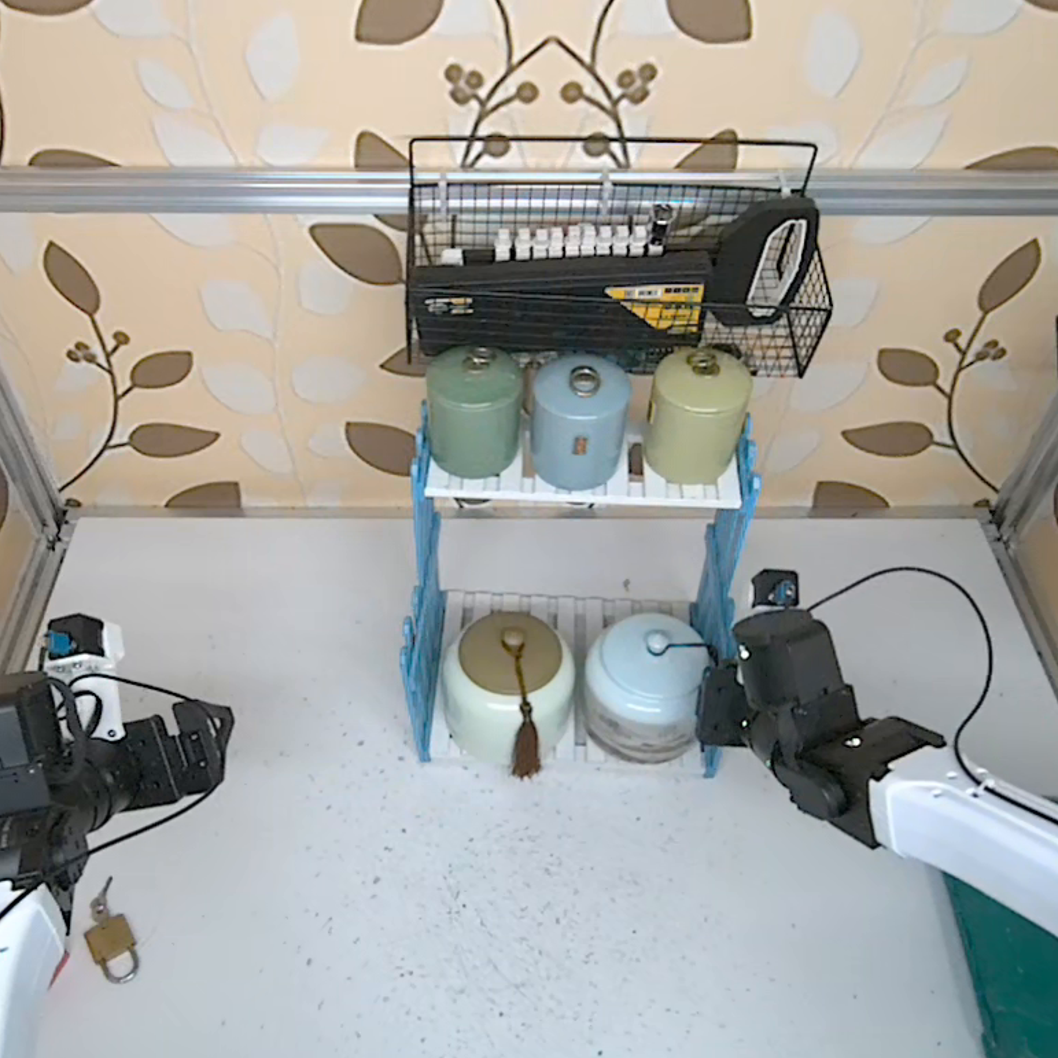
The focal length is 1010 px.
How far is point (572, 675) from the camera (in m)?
0.957
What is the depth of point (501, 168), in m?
0.931
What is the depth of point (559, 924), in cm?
90.6
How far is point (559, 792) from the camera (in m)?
0.995
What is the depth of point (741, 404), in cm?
82.1
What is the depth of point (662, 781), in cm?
99.5
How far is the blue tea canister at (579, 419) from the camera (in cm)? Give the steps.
True size ≈ 11.2 cm
Edges: (579, 351), (579, 487)
Size in pixels = 487 - 351 = 136 px
Distance from the camera = focal length · true size / size in pixels = 1010 · 11.2 / 136 = 83.2 cm
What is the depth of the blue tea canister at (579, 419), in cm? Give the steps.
True size ≈ 8.1 cm
Edges: (529, 419), (629, 419)
Size in pixels = 629 - 529 = 100 px
Distance from the camera = focal length · true size / size in pixels = 1010 · 8.1 / 100 = 81.8 cm
